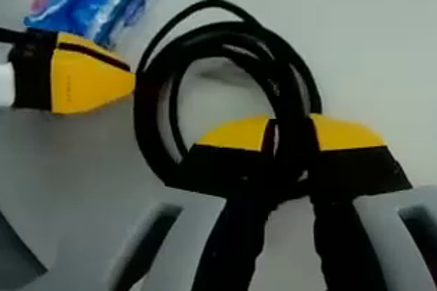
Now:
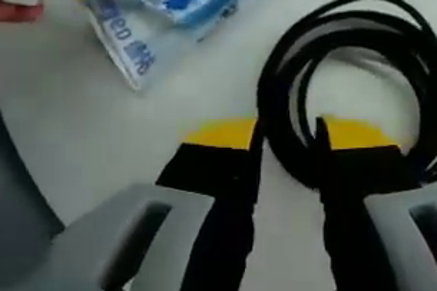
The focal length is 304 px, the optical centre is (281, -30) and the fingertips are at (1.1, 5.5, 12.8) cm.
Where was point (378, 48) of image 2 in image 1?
[225, 55]
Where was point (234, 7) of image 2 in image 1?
[110, 43]
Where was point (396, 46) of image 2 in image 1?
[243, 50]
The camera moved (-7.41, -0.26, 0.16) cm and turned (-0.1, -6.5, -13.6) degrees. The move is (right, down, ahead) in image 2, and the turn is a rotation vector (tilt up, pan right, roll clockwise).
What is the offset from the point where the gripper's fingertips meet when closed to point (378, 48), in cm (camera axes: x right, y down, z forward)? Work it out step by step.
Same point in image 1: (225, 55)
Lens distortion: small
With the camera's turn undone = (225, 55) rotated by (0.1, 6.5, 13.6) degrees = (242, 42)
Parallax in x = 242 - 378 = -136 px
Pixels from centre = 242 - 281 = -39 px
Depth = (focal length · move right - pixels from centre · move ahead) / parallax = (304 · (-7.41) - (-39) · 0.16) / (-136) = (-2252.64 - (-6.24)) / (-136) = -2246.4 / (-136) = 16.5 cm
Right of the camera ≈ 5.6 cm
Down from the camera ≈ 4.5 cm
From the fingertips = (right, down, depth) - fingertips = (5.6, 4.5, 16.5) - (1.1, 5.5, 12.8) = (4.5, -1.0, 3.7) cm
Between the fingers? no
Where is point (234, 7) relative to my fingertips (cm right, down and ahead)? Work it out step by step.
Same point in image 1: (110, 43)
Lens distortion: too large to triangulate
Estimated depth ≈ 19.4 cm
Right of the camera = (x - centre x) · depth / focal length = (234 - 281) · 19.4 / 304 = -3.0 cm
Down from the camera = (y - centre y) · depth / focal length = (7 - (-30)) · 19.4 / 304 = 2.4 cm
From the fingertips = (right, down, depth) - fingertips = (-3.0, 2.4, 19.4) - (1.1, 5.5, 12.8) = (-4.1, -3.1, 6.6) cm
Between the fingers? no
